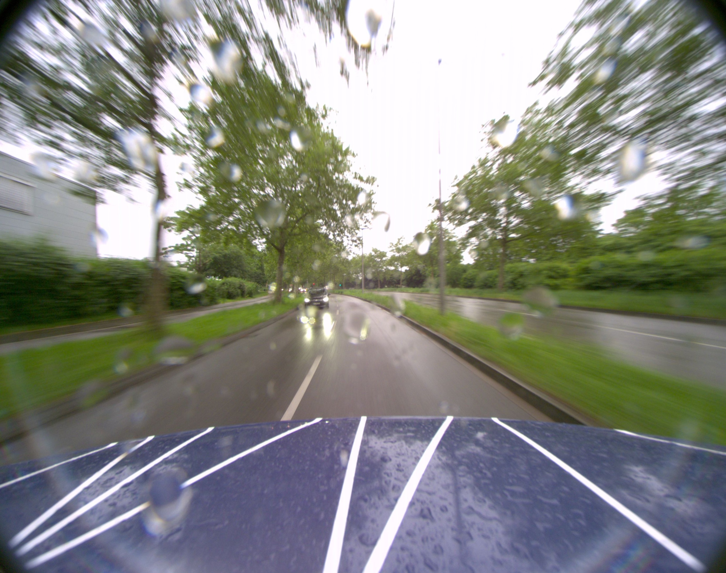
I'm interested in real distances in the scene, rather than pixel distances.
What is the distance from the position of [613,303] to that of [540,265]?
827 inches

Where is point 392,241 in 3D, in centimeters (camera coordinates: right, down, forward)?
(620, -1054, 5548)

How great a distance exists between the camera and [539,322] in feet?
30.4

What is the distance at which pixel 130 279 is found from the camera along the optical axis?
14.2 metres

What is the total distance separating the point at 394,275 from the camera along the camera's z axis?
7890 centimetres

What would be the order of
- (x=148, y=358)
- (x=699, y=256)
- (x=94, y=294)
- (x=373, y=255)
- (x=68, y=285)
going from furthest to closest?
(x=373, y=255) > (x=699, y=256) > (x=94, y=294) > (x=68, y=285) > (x=148, y=358)

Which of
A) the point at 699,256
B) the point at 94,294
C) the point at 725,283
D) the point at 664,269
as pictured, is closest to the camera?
the point at 94,294

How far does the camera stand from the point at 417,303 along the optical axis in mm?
15504

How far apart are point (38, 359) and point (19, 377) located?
4.58 feet

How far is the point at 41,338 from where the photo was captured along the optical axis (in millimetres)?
8691

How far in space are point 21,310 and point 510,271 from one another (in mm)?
39806

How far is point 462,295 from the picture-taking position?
2616 cm

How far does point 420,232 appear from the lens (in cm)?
3891

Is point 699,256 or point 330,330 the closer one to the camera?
point 330,330

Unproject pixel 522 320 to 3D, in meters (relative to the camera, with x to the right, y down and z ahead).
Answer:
(6.15, 1.21, 9.91)

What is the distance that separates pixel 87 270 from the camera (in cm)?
1210

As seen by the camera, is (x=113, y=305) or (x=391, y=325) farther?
(x=113, y=305)

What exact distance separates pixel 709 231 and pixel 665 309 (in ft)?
76.8

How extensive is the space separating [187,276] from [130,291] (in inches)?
184

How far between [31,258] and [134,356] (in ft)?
29.7

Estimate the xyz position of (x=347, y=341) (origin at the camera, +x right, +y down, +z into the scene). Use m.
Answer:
(-0.52, 1.56, 7.63)

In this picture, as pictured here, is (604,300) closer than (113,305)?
Yes

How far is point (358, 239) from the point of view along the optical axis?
22.1 m
